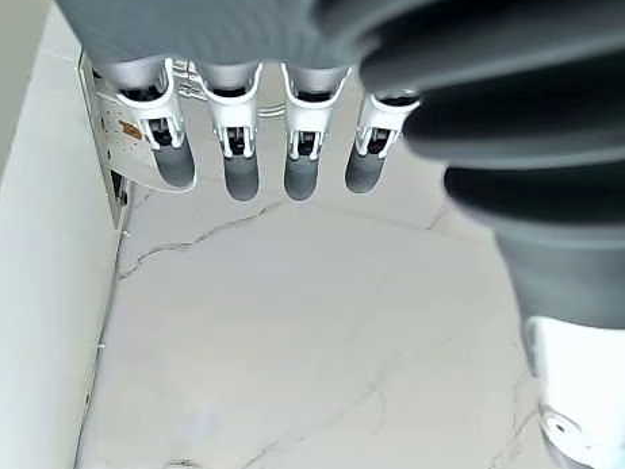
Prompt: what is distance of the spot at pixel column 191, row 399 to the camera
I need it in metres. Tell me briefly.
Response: 0.528 m.

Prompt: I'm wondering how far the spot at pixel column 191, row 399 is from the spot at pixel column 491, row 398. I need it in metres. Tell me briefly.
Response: About 0.463 m apart.

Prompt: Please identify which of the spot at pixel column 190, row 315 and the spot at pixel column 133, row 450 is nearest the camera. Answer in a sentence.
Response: It looks like the spot at pixel column 133, row 450 is nearer.

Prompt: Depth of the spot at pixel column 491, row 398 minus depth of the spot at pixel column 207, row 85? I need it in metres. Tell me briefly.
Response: Around 0.519 m, I think.

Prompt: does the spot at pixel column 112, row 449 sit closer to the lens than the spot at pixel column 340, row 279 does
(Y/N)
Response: Y

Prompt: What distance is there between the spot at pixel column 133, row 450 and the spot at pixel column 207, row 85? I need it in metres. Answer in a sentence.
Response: That's roughly 0.508 m.

